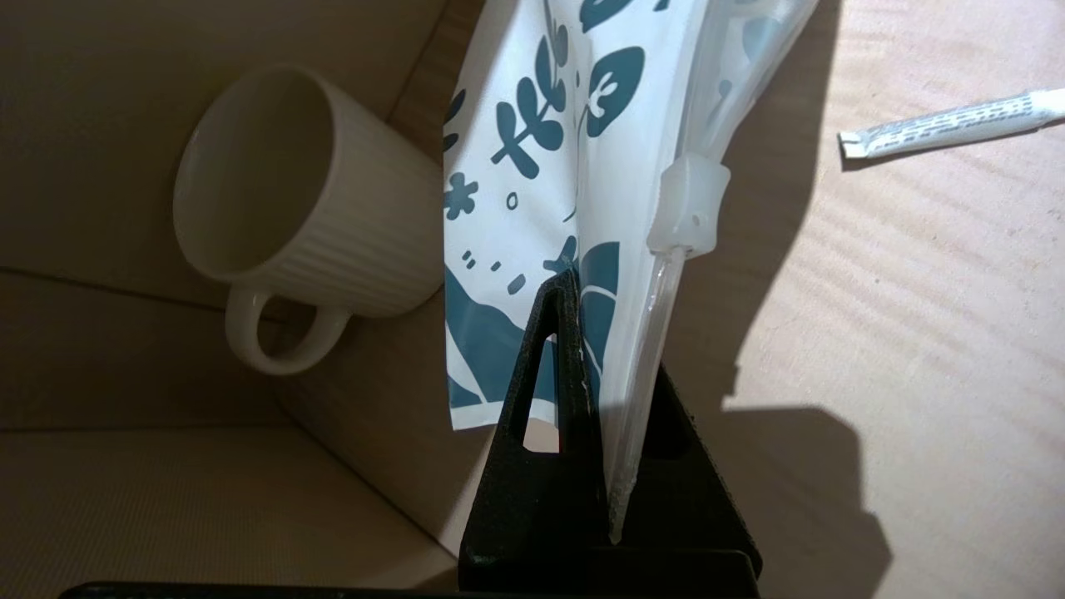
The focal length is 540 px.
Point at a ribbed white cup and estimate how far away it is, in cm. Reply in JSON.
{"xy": [309, 221], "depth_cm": 19.6}
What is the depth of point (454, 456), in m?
0.261
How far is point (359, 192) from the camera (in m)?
0.207
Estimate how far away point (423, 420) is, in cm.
27.1
